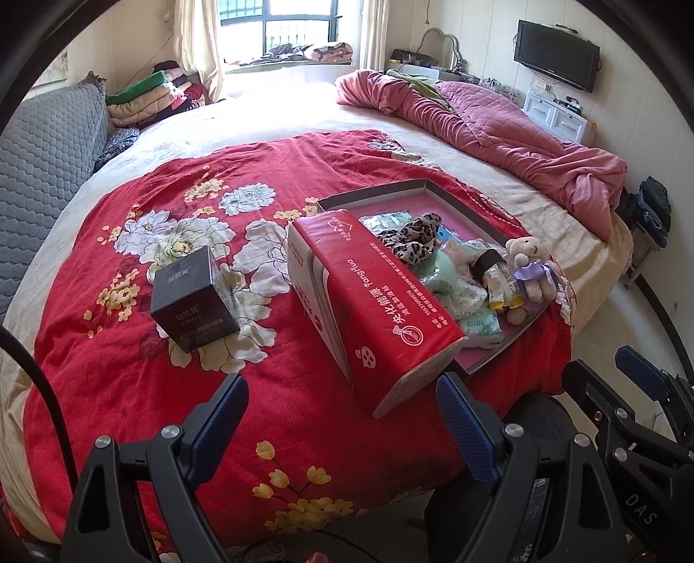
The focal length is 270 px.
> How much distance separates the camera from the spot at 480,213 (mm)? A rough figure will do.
431
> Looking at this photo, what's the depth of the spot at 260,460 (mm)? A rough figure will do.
188
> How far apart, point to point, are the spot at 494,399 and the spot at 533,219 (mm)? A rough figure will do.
443
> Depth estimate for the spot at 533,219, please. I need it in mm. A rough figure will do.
452
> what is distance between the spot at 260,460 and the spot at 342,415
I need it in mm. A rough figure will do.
83
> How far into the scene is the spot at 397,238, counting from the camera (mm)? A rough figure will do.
288
